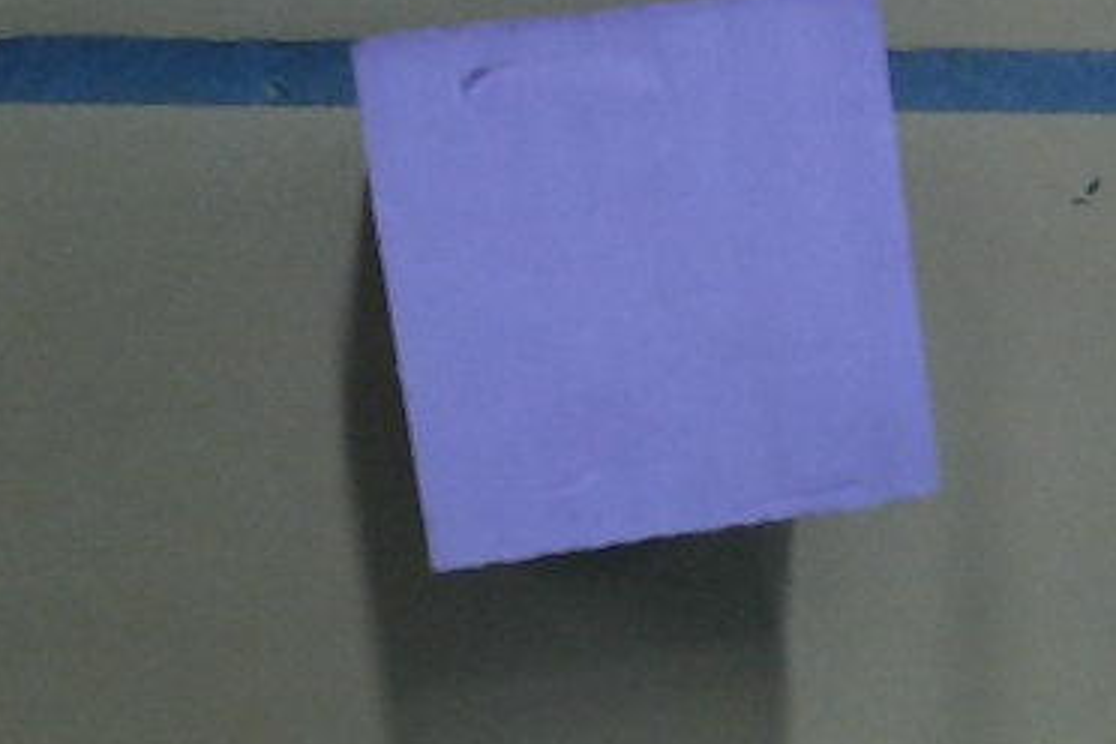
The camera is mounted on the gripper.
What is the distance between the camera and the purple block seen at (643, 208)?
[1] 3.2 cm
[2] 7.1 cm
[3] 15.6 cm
3
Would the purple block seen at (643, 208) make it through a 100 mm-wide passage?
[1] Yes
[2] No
1
